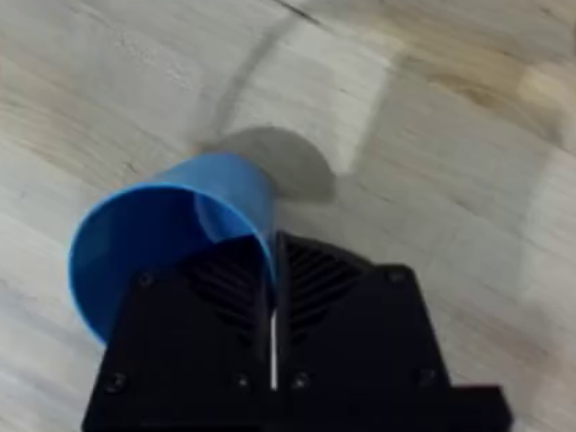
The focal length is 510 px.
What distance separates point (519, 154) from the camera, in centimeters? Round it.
25
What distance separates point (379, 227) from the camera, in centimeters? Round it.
27
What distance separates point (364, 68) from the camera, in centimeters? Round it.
25
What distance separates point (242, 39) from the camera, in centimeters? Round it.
25
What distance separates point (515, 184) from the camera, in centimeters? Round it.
25
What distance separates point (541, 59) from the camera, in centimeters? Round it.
23
